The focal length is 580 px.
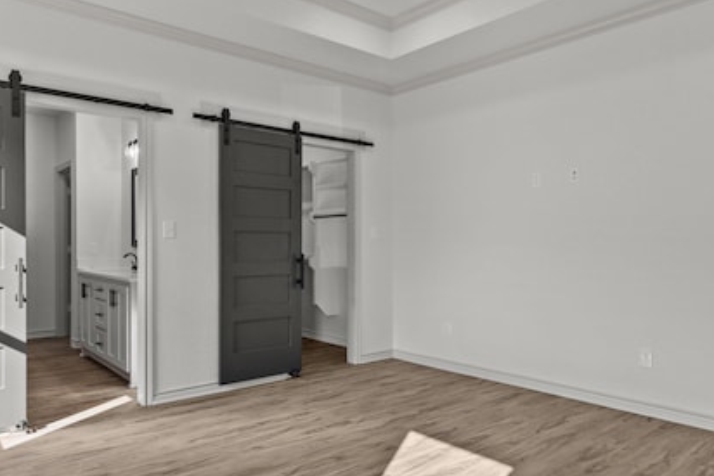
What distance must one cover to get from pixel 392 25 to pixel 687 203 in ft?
8.77

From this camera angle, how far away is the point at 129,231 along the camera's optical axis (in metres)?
6.53

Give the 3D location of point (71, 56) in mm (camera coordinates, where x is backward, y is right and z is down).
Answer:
(-3865, -1927, -1232)

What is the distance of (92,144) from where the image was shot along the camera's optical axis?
6639 millimetres

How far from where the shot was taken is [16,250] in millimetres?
3644

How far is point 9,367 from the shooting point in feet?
11.9

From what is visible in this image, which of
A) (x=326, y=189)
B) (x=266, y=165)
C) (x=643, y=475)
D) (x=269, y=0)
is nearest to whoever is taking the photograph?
(x=643, y=475)

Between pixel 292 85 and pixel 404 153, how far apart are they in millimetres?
1362

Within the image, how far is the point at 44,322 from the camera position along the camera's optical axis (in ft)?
23.5

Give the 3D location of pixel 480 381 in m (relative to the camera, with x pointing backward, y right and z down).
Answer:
(-4.95, 1.06, 1.23)

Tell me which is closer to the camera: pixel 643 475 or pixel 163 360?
pixel 643 475

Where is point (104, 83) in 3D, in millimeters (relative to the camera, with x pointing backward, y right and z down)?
(-4014, -1768, -1084)

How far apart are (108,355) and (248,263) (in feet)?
5.58

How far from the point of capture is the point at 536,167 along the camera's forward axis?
465cm

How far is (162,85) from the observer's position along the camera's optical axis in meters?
4.30

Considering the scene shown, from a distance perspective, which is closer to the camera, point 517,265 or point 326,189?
point 517,265

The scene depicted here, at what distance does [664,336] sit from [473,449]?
5.25 ft

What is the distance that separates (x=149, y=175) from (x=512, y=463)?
10.2ft

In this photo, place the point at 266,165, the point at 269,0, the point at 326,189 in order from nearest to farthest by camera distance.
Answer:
the point at 269,0, the point at 266,165, the point at 326,189

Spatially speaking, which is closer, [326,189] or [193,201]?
[193,201]

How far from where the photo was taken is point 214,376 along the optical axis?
15.0 feet

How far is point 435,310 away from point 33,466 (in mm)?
3473

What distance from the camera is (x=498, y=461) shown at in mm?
3168
